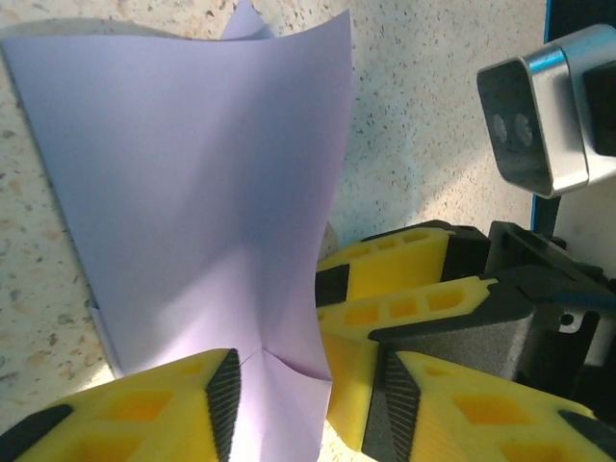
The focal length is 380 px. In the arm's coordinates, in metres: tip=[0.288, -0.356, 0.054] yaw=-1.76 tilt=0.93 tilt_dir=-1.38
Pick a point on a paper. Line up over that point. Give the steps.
Paper: pixel (193, 153)
Spot straight below the gripper: (210, 323)
Error right in the picture ≈ -0.004 m
Error up in the picture ≈ 0.053 m
Picture right, in the arm's axes = (cos(yaw), sin(yaw)) = (cos(-1.76), sin(-1.76)) = (-0.188, -0.982)
Picture up, in the arm's axes = (-sin(yaw), cos(yaw)) = (0.982, -0.188)
Move = error right · picture right + error up · picture up = -0.004 · (-0.188, -0.982) + 0.053 · (0.982, -0.188) = (0.053, -0.006) m
New position = tip + move = (0.288, -0.356) + (0.053, -0.006) = (0.341, -0.362) m
Length of the move = √(0.053² + (-0.006)²) = 0.053 m
Lined up before moving (within 0.02 m)? 0.053 ≥ 0.02, so no
